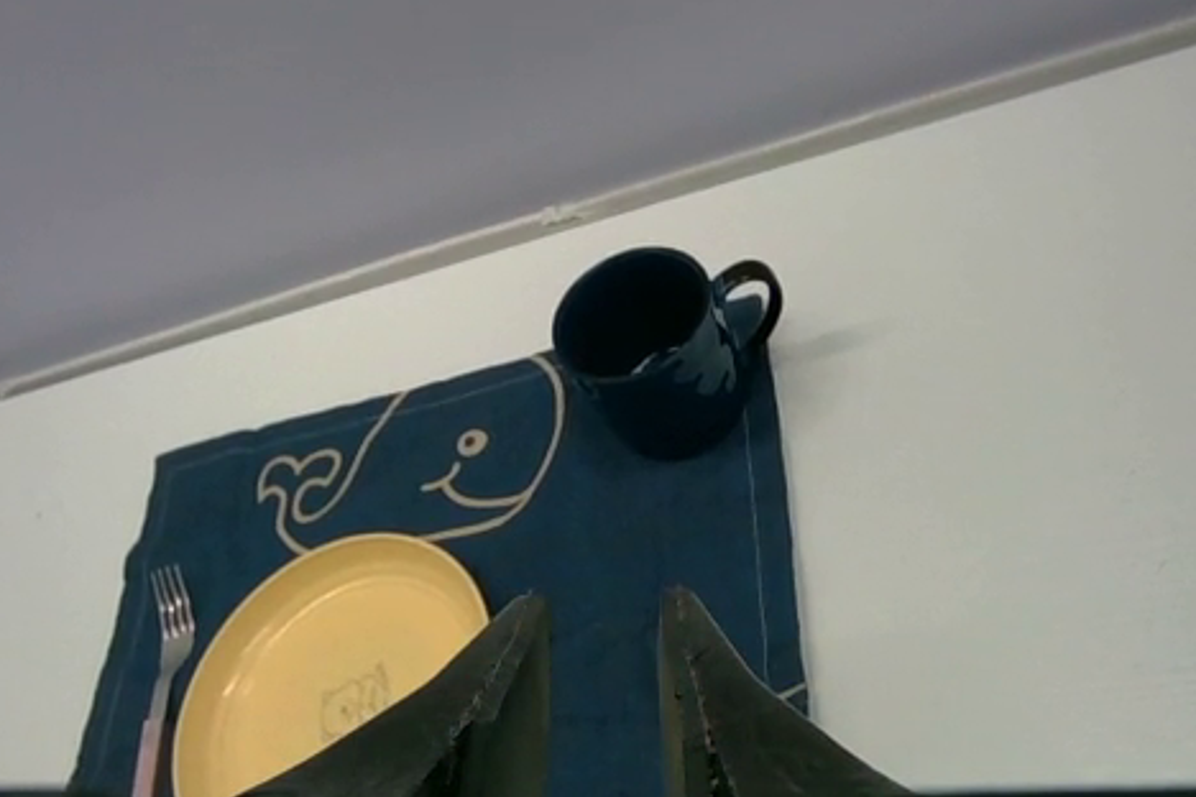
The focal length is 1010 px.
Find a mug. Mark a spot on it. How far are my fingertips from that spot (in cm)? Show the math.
Where the fingertips would meet: at (603, 613), depth ≈ 14.9 cm
Mug: at (619, 333), depth ≈ 56.8 cm
Ahead = object depth − fingertip depth = 56.8 − 14.9 = 41.9 cm
Right of the fingertips ≈ -0.5 cm
Down from the fingertips ≈ -10.3 cm
Distance = √(ahead² + right² + down²) = √(41.9² + (-0.5)² + (-10.3)²) = 43.2 cm
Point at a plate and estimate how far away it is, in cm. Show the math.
Pixel: (346, 629)
Edge pixels: (174, 740), (456, 560)
Size in the image = √((456 − 174)² + (740 − 560)²) = 335 px
Real size ≈ 18.6 cm
Distance from the camera = focal length × real size ÷ size in the image = 1010 × 18.6 ÷ 335 = 56.1 cm
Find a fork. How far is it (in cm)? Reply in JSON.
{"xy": [177, 622], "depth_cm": 64.0}
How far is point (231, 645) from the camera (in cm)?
59.0
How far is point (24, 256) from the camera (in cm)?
77.4
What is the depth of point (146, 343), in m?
0.832
